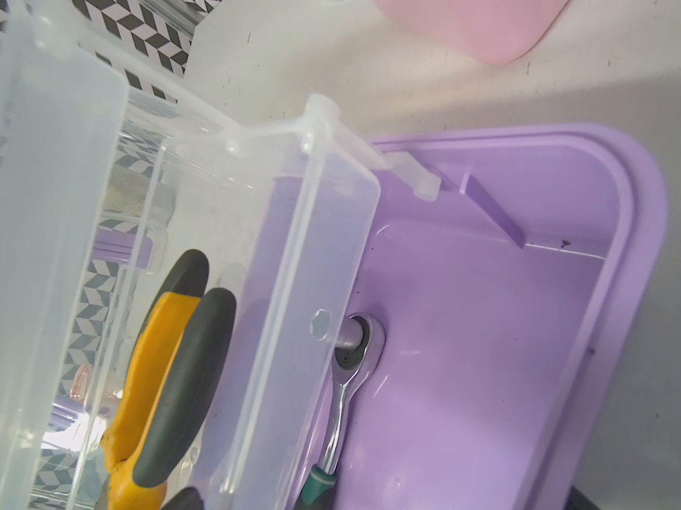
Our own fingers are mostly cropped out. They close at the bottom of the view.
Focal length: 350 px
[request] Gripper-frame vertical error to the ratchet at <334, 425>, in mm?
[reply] Down: 58 millimeters
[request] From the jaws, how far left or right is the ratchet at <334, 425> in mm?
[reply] Left: 5 millimeters
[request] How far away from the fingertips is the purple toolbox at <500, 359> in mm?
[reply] 92 millimeters
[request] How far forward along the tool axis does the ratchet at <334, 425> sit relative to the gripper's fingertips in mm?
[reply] 84 millimeters
